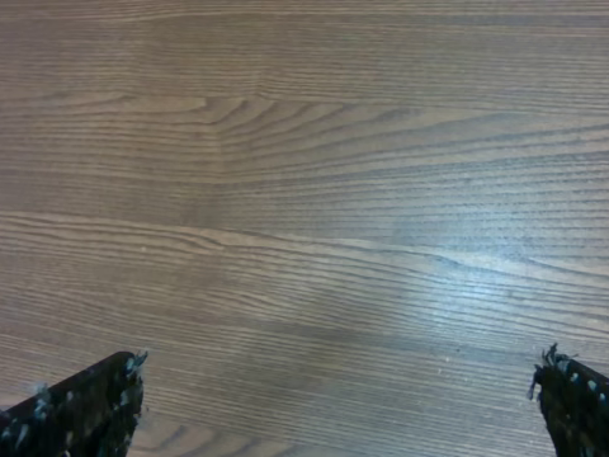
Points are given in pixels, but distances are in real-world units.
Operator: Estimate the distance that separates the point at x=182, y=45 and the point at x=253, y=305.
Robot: 26.1 cm
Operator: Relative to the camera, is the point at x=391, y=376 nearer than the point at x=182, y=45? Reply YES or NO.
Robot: YES
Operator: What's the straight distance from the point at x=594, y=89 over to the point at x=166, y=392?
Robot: 43.1 cm
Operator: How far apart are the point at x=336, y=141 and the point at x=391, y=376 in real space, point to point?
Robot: 19.8 cm
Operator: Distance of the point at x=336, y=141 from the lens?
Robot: 35.6 cm
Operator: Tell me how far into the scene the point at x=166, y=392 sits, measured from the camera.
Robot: 34.8 cm
